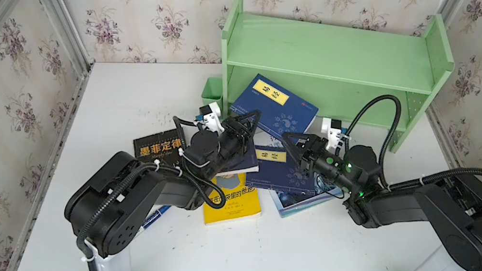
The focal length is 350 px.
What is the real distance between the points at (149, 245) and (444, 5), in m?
1.10
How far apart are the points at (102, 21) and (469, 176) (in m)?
1.10
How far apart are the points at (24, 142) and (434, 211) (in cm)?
96.8
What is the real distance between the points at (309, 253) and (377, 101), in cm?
39.4
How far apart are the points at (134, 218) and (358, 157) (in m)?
0.44
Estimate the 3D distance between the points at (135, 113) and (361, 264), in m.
0.76
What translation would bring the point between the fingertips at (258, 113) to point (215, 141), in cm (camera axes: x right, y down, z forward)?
-9.4, 5.0, -15.8
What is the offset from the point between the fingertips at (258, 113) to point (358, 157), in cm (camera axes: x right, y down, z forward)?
19.3, 8.1, -16.7
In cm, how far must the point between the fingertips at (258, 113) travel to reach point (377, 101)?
28.0
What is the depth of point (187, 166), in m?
0.72
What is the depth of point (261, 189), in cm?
91.5
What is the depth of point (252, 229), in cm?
86.8
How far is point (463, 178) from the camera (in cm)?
52.3
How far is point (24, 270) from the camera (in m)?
0.81
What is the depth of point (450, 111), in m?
1.12
